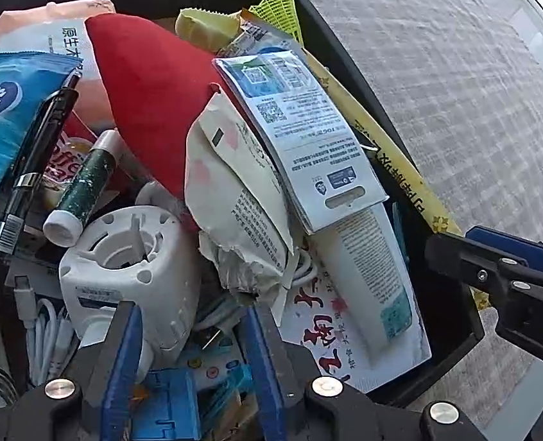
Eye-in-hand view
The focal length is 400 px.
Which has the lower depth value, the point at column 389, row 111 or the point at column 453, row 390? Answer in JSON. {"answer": "point at column 453, row 390"}
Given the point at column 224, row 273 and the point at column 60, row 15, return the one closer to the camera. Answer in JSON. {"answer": "point at column 224, row 273"}
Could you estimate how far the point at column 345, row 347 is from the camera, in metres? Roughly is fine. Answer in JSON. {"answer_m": 0.20}
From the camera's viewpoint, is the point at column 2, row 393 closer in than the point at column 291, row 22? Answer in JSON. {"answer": true}
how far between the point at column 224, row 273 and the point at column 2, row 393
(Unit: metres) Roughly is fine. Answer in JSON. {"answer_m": 0.10}
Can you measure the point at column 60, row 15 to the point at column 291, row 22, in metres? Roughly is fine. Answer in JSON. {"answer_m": 0.17}
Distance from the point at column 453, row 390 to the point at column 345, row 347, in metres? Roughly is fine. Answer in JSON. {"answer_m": 0.15}
